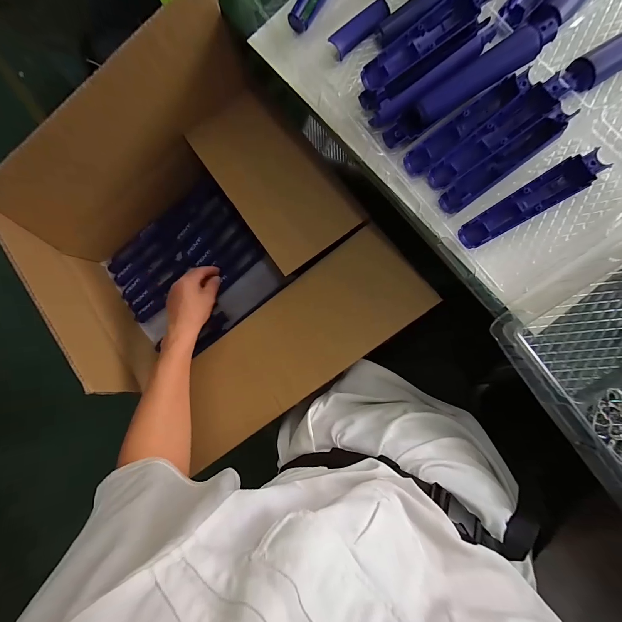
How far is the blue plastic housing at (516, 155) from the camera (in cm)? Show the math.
Endpoints: (443, 211), (577, 111)
Real size ≈ 19.7 cm
Size in the image = √((577 - 443)² + (211 - 111)²) = 167 px
Focal length ≈ 300 px
Depth = focal length × real size / size in the image = 300 × 19.7 / 167 = 35.4 cm
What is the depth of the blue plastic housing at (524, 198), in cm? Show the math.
Endpoints: (459, 239), (599, 161)
Real size ≈ 18.9 cm
Size in the image = √((599 - 459)² + (239 - 161)²) = 160 px
Depth = focal length × real size / size in the image = 300 × 18.9 / 160 = 35.4 cm
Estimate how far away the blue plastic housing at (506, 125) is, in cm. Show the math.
Endpoints: (427, 181), (564, 81)
Real size ≈ 20.2 cm
Size in the image = √((564 - 427)² + (181 - 81)²) = 170 px
Depth = focal length × real size / size in the image = 300 × 20.2 / 170 = 35.6 cm
